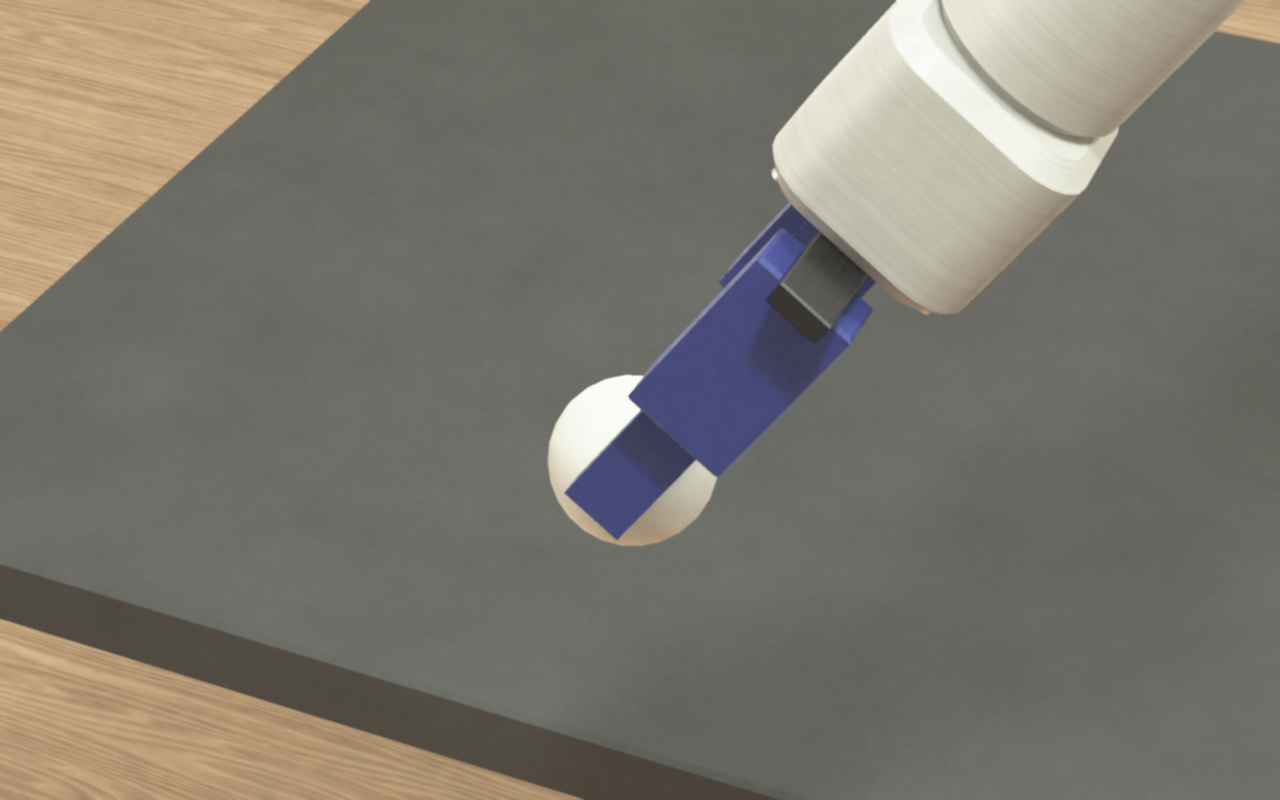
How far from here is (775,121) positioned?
4.322 ft

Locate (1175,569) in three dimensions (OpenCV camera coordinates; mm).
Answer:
(183, 58, 1066)

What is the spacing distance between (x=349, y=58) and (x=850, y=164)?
75.0cm

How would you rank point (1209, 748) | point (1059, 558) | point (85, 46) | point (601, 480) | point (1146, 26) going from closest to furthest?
point (1146, 26) < point (601, 480) < point (1209, 748) < point (1059, 558) < point (85, 46)

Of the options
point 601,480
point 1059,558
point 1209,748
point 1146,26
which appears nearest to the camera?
point 1146,26

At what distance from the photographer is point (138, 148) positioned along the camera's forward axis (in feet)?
8.663

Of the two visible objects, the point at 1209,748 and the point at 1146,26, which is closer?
the point at 1146,26

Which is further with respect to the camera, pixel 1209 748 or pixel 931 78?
pixel 1209 748

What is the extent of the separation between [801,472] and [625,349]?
0.101 m

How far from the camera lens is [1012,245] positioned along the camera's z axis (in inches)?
25.40

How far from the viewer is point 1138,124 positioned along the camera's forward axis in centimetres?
131.0

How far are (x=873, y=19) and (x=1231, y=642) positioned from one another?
1.455 ft

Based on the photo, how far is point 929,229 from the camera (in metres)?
0.644

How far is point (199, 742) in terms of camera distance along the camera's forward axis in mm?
2023

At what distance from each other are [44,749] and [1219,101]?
100.3cm

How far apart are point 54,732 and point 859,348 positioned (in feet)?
3.286

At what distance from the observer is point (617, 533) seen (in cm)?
70.4

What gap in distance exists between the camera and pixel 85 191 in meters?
2.585

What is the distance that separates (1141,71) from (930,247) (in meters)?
0.056

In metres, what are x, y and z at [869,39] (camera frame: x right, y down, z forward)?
(0.047, -0.074, 0.642)

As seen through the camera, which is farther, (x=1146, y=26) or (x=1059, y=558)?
(x=1059, y=558)

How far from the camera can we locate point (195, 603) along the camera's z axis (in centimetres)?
106.0

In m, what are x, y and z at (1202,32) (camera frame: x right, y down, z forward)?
(0.113, -0.074, 0.626)
